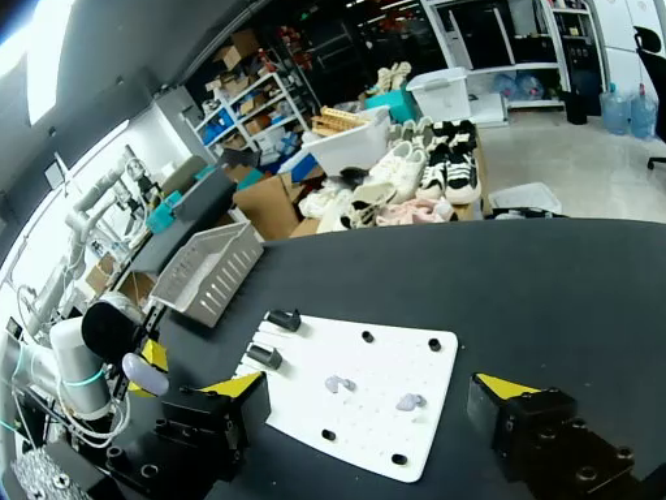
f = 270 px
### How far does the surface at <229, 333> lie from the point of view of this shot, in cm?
46.4 cm.

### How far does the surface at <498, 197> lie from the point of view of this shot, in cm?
139.3 cm.

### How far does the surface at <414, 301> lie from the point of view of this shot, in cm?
31.9 cm.

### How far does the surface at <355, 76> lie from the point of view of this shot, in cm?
324.1 cm.

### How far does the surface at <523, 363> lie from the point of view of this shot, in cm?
19.6 cm.

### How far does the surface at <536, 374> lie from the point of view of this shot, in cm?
18.1 cm.

